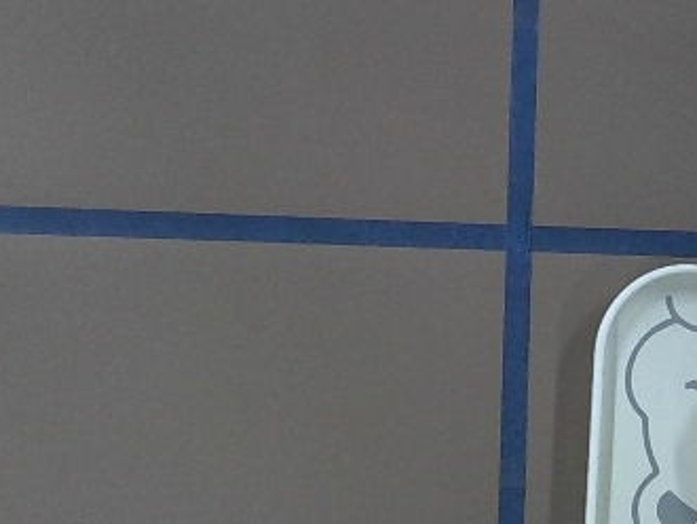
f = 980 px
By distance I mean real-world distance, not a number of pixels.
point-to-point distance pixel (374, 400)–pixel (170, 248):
9.4 cm.
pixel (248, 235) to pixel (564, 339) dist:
12.5 cm.
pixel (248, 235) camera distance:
37.1 cm.
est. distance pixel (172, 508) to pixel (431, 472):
9.6 cm.
